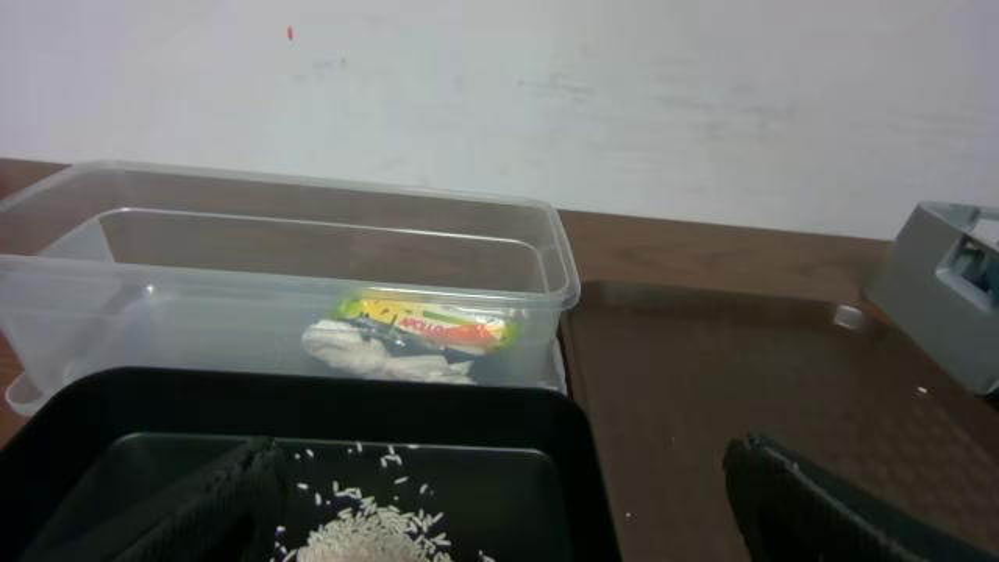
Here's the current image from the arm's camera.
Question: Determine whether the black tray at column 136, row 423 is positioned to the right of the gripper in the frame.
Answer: no

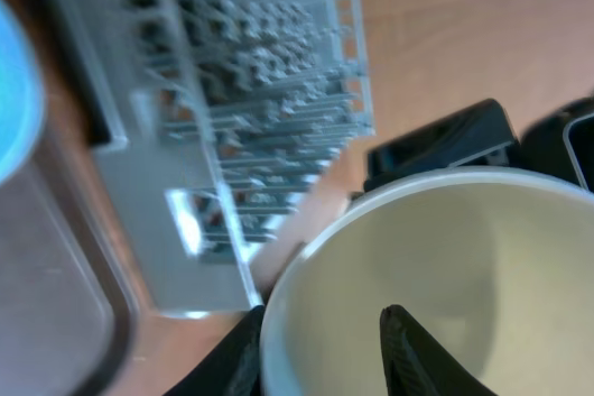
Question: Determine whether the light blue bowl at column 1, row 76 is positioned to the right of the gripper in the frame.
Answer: no

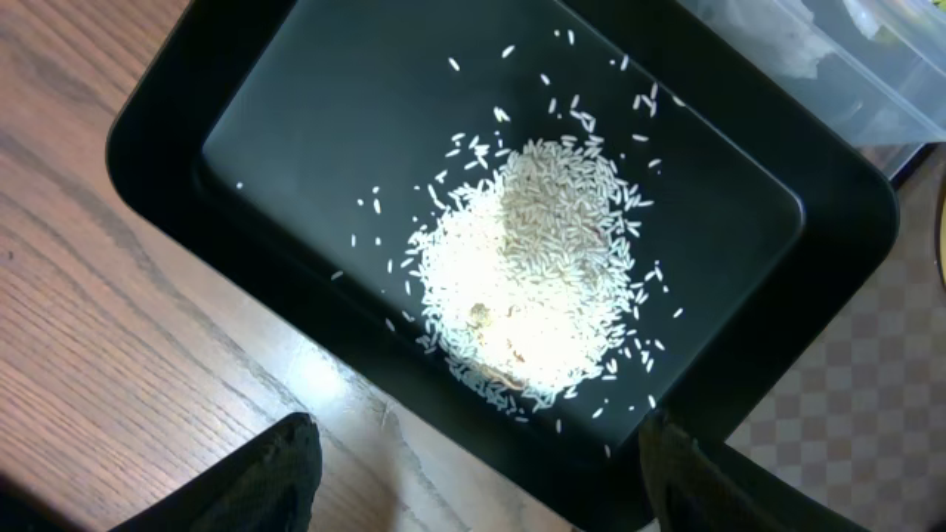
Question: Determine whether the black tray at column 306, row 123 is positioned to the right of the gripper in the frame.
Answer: no

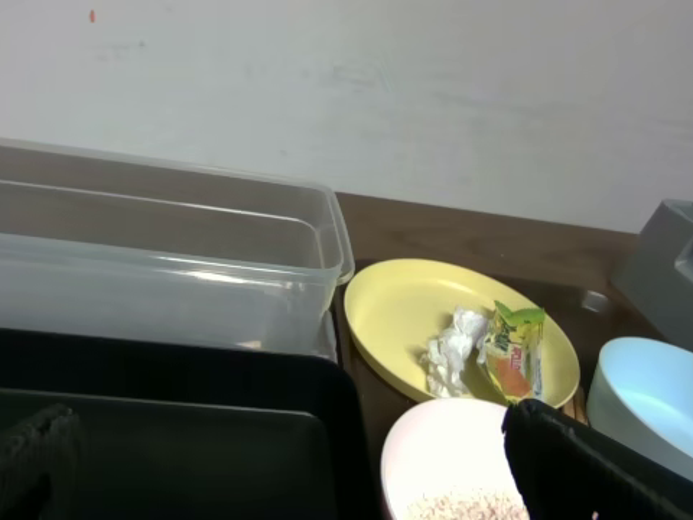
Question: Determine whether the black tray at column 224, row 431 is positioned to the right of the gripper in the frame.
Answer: no

